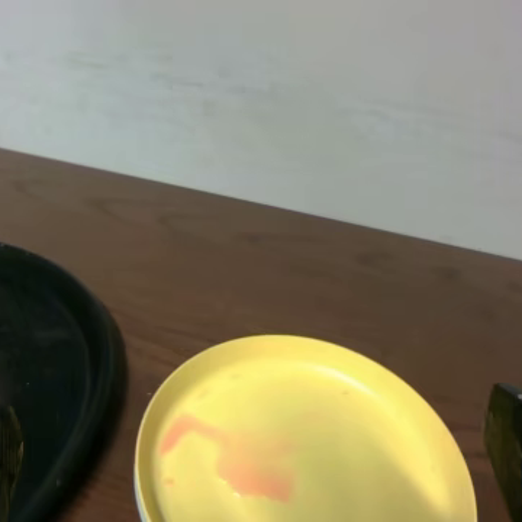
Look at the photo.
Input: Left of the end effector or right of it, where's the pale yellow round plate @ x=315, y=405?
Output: From what I can see, right.
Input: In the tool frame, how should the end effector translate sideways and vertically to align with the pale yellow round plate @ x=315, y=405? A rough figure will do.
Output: You'd move 0.05 m to the right and 0.15 m down.
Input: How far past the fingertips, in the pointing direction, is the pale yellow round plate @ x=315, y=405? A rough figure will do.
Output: Roughly 0.18 m ahead of the tips.
